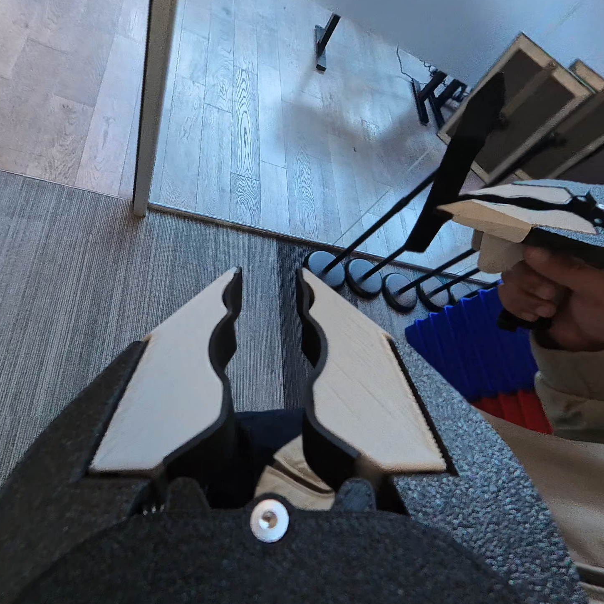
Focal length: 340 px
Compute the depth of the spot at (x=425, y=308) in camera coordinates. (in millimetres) The depth is 2046 millimetres.
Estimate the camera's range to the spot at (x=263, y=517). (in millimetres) Roughly 52 millimetres from the viewpoint.
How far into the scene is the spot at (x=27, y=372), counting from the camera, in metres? Approximately 0.991 metres.
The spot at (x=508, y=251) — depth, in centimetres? Its depth is about 27.4 centimetres.
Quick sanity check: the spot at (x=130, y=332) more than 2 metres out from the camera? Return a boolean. False
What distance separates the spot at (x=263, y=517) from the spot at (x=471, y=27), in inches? The distance is about 49.9 inches.
